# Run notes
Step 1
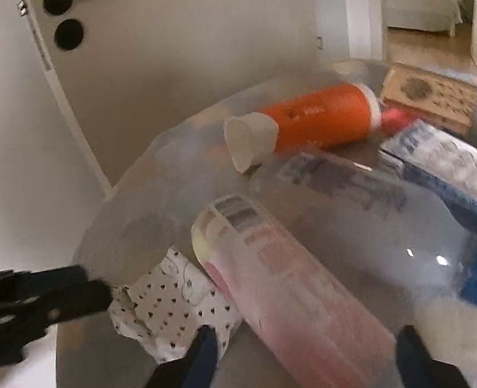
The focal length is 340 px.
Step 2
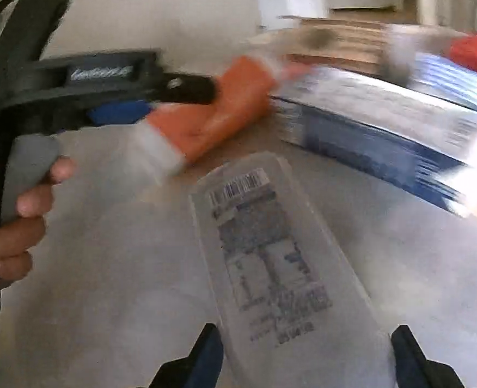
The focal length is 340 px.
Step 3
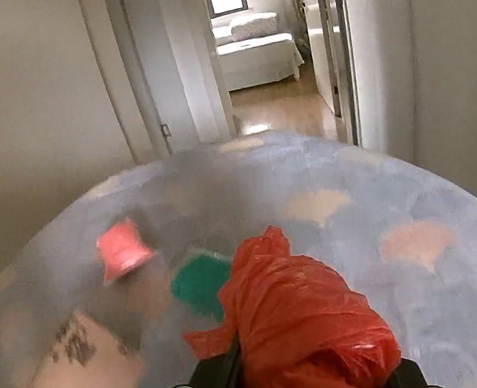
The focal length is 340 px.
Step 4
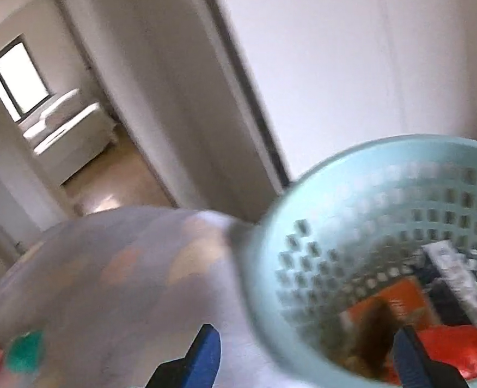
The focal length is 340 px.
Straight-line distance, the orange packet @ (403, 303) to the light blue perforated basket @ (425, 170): 5.9 inches.
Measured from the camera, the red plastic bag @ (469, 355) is 7.5 inches away.
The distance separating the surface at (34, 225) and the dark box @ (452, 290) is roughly 96.5 inches.
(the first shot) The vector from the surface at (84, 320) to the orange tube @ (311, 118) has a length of 8.5 inches.
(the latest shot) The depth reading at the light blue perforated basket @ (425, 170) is 11.9 inches.
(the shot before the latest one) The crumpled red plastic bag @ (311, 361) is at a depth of 3.2 inches.
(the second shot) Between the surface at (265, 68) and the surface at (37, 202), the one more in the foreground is the surface at (37, 202).
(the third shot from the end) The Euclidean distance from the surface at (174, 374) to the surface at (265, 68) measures 8.5 inches.
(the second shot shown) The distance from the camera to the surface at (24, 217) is 6.9 inches.
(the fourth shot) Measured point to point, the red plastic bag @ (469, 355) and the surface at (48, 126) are 183.6 inches apart.
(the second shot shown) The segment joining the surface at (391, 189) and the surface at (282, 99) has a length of 3.3 inches.
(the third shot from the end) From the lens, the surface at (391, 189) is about 6.8 inches away.
